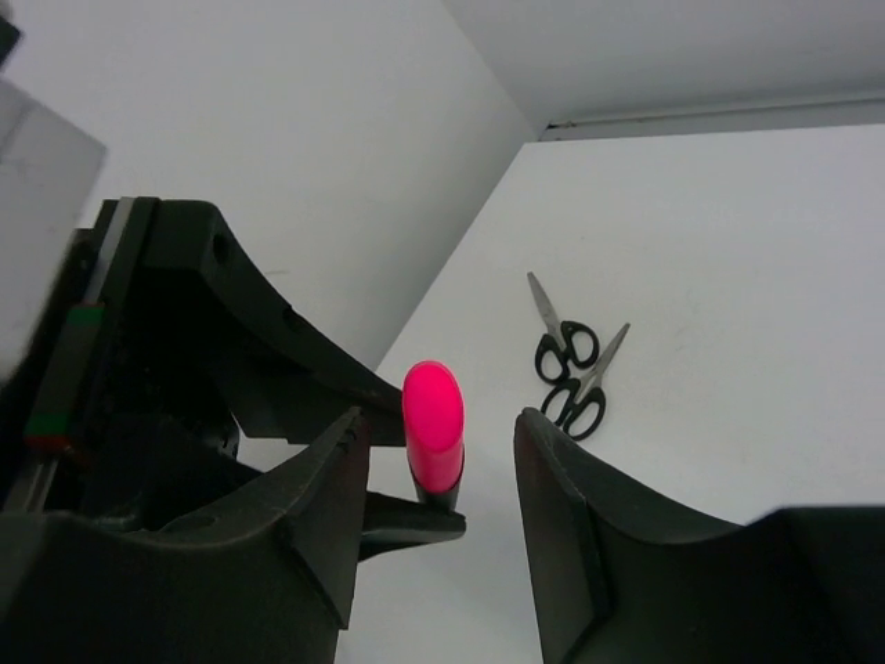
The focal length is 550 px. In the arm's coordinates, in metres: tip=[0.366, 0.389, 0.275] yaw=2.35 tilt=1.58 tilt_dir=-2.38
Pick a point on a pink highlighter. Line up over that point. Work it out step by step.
Pink highlighter: at (432, 394)
Going straight down, the gripper lands at: (442, 421)
Offset right in the image: about 0.004 m
Offset up in the image: about 0.001 m
Image right, in the arm's axes = (cos(yaw), sin(yaw)) = (cos(2.35), sin(2.35)) = (-0.703, 0.711)
Image up, in the arm's axes = (-sin(yaw), cos(yaw)) = (-0.711, -0.703)
Move = offset right * image right + offset up * image up = 0.004 * (-0.703, 0.711) + 0.001 * (-0.711, -0.703) = (-0.004, 0.002) m
Target = tip + move = (0.366, 0.389) + (-0.004, 0.002) = (0.362, 0.391) m
Length of the move = sqrt((-0.004)^2 + 0.002^2) = 0.004 m
Lined up to begin with (within 0.02 m)? 0.004 < 0.02, so yes
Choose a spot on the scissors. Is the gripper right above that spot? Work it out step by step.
Scissors: at (575, 404)
Going straight down, the gripper lands at: (442, 421)
Offset right in the image: about -0.073 m, ignoring height (the point only appears right of the landing spot because of the viewpoint)
Offset up in the image: about 0.190 m
Image right, in the arm's axes = (cos(yaw), sin(yaw)) = (cos(2.35), sin(2.35)) = (-0.703, 0.711)
Image up, in the arm's axes = (-sin(yaw), cos(yaw)) = (-0.711, -0.703)
Move = offset right * image right + offset up * image up = -0.073 * (-0.703, 0.711) + 0.190 * (-0.711, -0.703) = (-0.084, -0.185) m
Target = tip + move = (0.366, 0.389) + (-0.084, -0.185) = (0.282, 0.204) m
Length of the move = sqrt((-0.084)^2 + (-0.185)^2) = 0.203 m
Lined up (within 0.02 m)? 0.203 >= 0.02, so no
